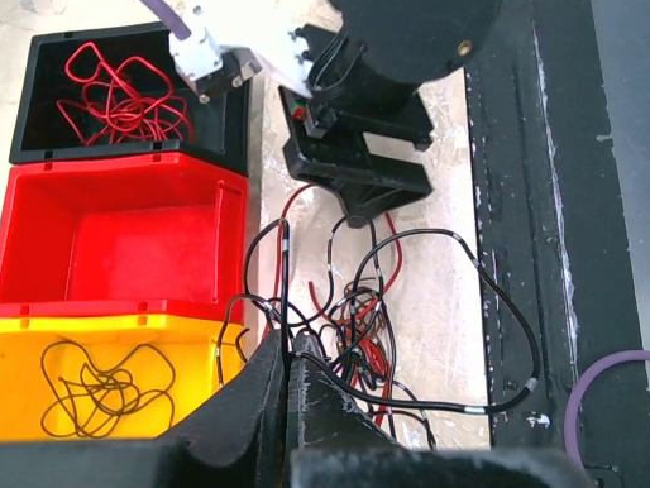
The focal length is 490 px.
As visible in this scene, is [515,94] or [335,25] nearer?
[515,94]

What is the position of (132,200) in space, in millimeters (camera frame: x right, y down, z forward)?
(-166, -37, 422)

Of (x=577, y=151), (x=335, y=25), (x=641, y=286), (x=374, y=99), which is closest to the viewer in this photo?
(x=374, y=99)

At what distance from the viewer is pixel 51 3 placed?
53.2cm

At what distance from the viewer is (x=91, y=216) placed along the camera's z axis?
443 mm

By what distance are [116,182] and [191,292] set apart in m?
0.106

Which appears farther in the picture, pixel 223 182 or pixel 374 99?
pixel 223 182

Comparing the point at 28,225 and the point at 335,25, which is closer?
the point at 28,225

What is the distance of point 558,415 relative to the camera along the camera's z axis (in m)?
0.349

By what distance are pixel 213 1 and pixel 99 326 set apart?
21.9 centimetres

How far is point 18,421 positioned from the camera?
13.73 inches

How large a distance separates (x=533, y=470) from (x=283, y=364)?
0.283ft

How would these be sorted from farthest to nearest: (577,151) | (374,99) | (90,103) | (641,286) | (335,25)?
(335,25), (90,103), (577,151), (641,286), (374,99)

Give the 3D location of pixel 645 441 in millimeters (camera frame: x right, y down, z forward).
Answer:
(222, 137, 336)

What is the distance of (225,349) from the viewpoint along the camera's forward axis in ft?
1.173

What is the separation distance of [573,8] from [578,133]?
0.126 m

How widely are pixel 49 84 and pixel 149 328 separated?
244 mm

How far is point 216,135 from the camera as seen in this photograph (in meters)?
0.455

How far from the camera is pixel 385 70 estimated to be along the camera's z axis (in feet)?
0.642

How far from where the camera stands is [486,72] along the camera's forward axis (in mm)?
442

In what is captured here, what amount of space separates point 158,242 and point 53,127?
13.1cm

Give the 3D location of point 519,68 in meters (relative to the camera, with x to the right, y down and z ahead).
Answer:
(0.170, -0.153, 0.437)

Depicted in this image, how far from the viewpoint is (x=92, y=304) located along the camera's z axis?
33.7cm
